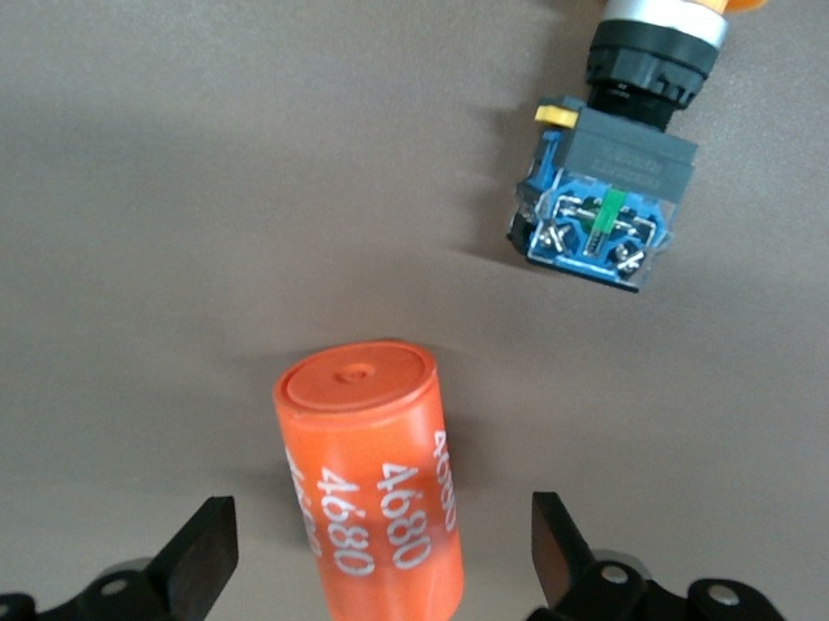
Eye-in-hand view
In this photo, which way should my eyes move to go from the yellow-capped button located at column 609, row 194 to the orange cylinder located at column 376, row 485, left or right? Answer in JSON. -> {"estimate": "left"}
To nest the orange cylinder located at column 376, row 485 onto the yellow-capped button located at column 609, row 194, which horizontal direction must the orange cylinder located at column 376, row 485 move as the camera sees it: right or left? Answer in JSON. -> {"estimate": "right"}
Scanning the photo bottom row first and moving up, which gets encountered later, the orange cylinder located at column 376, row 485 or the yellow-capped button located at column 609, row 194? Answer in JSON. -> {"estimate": "the yellow-capped button"}
